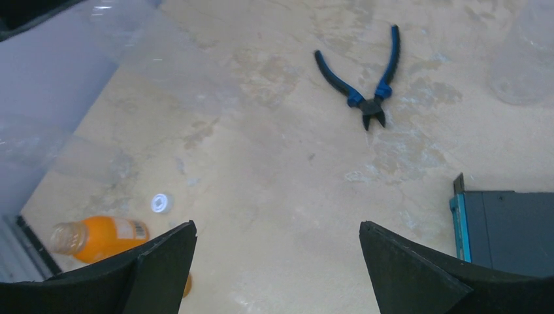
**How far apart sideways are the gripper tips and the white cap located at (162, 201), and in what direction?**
17.8 centimetres to the left, approximately.

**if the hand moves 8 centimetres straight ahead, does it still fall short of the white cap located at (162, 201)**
yes

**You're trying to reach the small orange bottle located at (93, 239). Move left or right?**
Hmm, left.

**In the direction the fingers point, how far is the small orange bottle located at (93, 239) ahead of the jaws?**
11.7 centimetres or so.

